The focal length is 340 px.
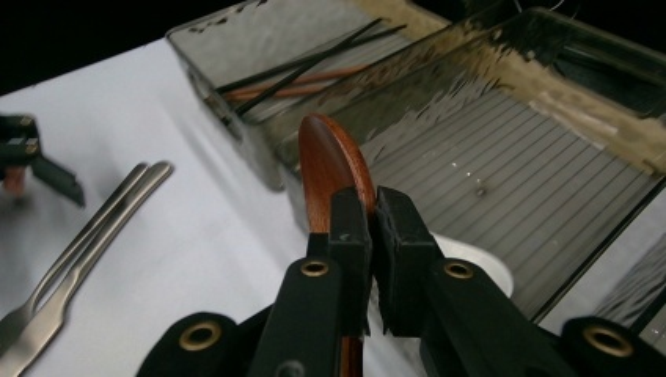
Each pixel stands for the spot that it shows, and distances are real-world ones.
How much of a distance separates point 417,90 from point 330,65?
14.6 cm

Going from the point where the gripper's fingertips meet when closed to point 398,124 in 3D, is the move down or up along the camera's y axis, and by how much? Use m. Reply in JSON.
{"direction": "up", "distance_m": 0.057}

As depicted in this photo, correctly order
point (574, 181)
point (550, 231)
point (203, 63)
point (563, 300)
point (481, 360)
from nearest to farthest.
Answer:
1. point (481, 360)
2. point (563, 300)
3. point (550, 231)
4. point (574, 181)
5. point (203, 63)

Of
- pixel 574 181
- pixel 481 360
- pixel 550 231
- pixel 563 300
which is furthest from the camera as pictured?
pixel 574 181

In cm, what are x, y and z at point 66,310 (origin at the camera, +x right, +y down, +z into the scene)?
(-18.0, 8.2, 22.9)

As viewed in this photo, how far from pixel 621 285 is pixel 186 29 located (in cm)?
38.0

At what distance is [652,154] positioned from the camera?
0.866 feet

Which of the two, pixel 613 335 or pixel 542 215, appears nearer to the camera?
pixel 613 335

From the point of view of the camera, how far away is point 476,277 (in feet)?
0.22

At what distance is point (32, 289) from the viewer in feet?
0.79

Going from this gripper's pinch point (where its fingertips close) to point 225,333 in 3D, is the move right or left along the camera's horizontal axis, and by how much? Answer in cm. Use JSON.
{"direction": "left", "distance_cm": 2.6}

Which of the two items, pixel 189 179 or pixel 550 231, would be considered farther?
pixel 189 179

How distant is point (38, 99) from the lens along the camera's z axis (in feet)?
1.22

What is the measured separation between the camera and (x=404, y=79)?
0.24 metres

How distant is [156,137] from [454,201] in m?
0.28

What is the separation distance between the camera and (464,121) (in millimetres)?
312

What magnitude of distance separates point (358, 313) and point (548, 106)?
319 mm

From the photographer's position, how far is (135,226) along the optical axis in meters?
0.27

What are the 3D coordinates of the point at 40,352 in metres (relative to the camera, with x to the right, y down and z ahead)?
(-0.182, 0.102, 0.212)

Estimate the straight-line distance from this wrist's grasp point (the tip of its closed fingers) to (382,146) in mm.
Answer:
176

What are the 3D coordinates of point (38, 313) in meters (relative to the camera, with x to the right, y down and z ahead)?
(-0.197, 0.083, 0.227)

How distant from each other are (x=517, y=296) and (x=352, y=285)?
18.8cm

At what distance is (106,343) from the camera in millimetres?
215

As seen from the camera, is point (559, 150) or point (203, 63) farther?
point (203, 63)

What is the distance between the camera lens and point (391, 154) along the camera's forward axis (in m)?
0.29

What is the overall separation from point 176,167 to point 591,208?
0.33 metres

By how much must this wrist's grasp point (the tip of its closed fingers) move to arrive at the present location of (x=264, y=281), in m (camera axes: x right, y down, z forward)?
(-0.055, 0.057, 0.120)
